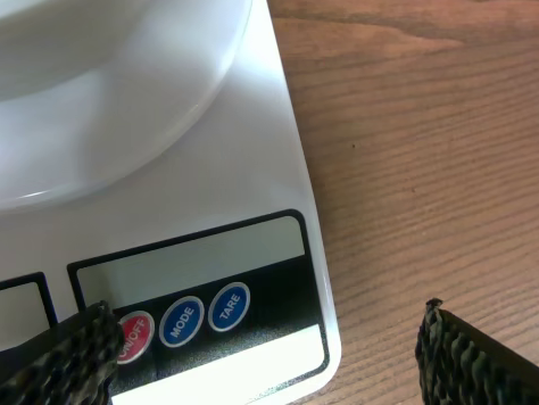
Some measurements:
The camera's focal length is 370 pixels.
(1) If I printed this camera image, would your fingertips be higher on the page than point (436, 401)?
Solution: yes
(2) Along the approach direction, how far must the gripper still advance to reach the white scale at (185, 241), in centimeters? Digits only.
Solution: 1.9
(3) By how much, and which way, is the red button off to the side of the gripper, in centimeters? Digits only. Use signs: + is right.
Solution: -3.7
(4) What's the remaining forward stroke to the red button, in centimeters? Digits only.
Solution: 0.6
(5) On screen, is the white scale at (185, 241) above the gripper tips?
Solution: yes
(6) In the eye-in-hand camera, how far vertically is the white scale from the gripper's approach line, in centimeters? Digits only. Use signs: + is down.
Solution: -1.5
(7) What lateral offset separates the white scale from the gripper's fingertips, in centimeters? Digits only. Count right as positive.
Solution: -2.4
